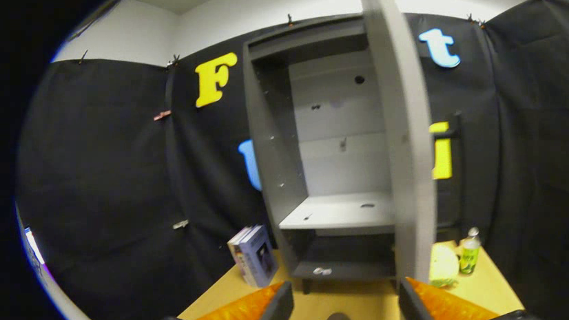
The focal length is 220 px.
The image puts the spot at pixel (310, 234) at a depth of 80.6 centimeters.
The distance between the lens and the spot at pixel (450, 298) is 6.9 centimeters.
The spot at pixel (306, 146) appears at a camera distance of 77.4 centimeters.
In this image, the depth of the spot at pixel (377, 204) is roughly 58.0 centimeters.
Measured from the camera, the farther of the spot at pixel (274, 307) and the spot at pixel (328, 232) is the spot at pixel (328, 232).
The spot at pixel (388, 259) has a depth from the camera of 56.5 centimeters.
